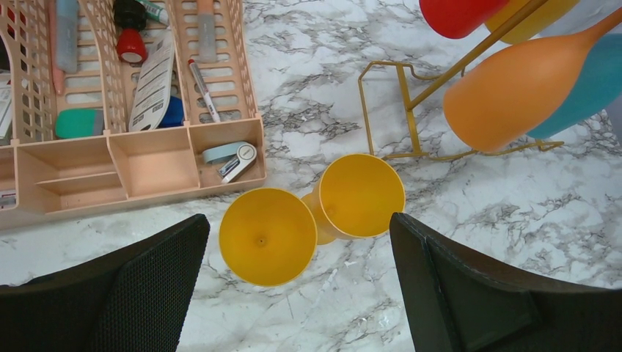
> Before grasping the rack at pixel column 119, row 170, does the gripper need to go left? (Y/N)
Y.
> In the direction the fingers point, how far is the rack at pixel column 119, row 170 ahead of the jaws? Answer in a sentence.
Moving straight along its axis, the tool tip reaches the level of the rack at pixel column 119, row 170 after 15.1 cm.
